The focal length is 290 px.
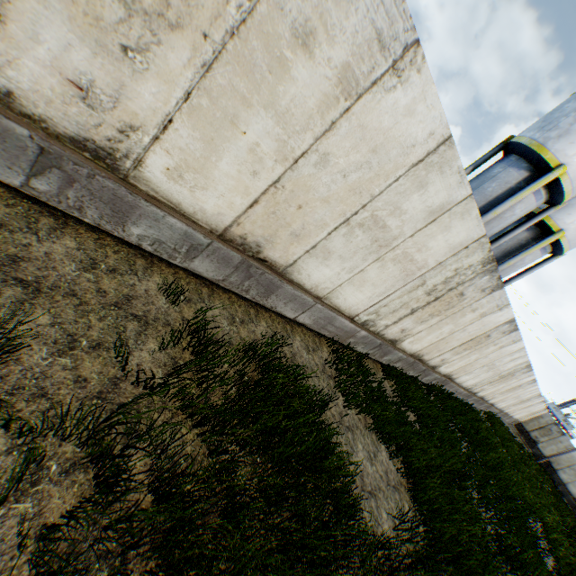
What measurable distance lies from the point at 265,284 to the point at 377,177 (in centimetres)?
229

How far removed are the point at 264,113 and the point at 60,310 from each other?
8.77ft

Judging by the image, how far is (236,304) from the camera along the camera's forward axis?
15.8ft

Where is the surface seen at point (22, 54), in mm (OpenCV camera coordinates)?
(-1997, -1760, 2170)

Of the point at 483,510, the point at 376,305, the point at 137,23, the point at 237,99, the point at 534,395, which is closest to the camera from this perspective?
the point at 137,23

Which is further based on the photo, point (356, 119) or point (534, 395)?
point (534, 395)

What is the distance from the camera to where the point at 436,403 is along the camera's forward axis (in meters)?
10.4

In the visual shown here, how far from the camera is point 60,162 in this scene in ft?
8.95

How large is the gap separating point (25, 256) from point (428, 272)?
598 cm

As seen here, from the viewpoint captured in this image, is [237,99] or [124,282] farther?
[124,282]

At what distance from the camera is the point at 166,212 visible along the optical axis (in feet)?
11.0

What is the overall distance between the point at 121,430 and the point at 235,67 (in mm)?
3283

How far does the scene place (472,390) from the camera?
14.5m

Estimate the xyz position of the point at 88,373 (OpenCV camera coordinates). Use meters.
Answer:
(-1.73, 0.74, 2.50)

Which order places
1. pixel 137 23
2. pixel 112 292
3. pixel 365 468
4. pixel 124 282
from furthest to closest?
pixel 365 468 > pixel 124 282 > pixel 112 292 > pixel 137 23

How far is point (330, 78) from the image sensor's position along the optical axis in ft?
9.07

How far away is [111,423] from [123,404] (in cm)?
24

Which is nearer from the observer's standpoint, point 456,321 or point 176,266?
point 176,266

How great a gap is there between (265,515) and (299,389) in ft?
5.98

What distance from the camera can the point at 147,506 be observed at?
227 cm

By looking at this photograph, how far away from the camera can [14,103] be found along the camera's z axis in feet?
7.77

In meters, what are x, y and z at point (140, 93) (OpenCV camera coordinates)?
(-1.28, -1.70, 2.51)

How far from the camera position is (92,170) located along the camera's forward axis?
284cm
